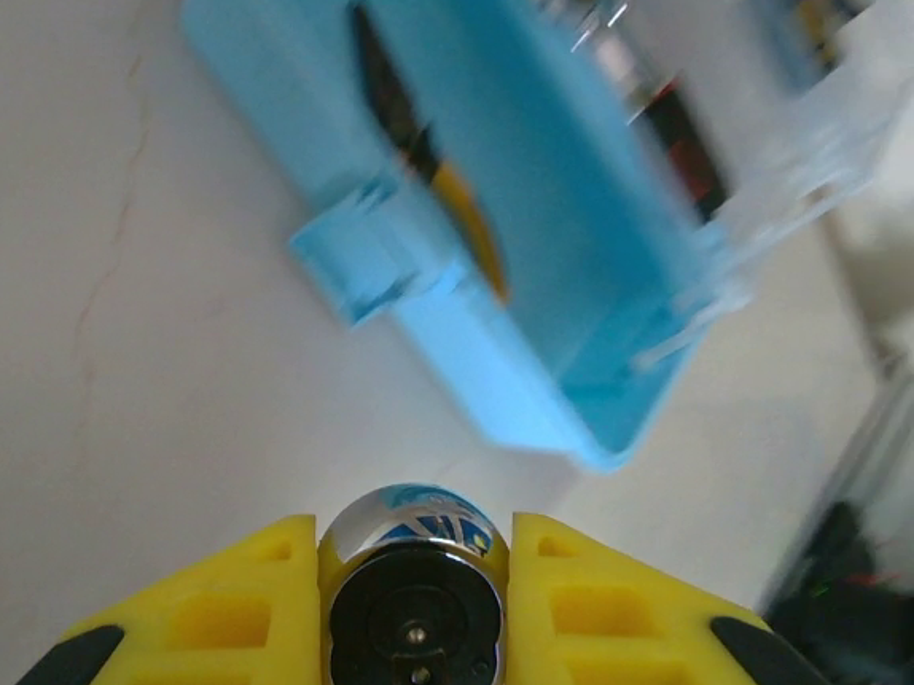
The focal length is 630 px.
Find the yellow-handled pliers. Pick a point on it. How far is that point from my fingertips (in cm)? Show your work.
Where the fingertips would meet: pixel (415, 555), depth ≈ 9.4 cm
Yellow-handled pliers: pixel (389, 99), depth ≈ 29.5 cm
Ahead = object depth - fingertip depth = 29.5 - 9.4 = 20.1 cm
Right of the fingertips ≈ -0.9 cm
Down from the fingertips ≈ -14.0 cm
Distance = √(ahead² + right² + down²) = √(20.1² + (-0.9)² + (-14.0)²) = 24.5 cm
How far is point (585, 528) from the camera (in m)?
0.34
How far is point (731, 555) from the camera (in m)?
0.41
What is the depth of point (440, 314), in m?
0.26
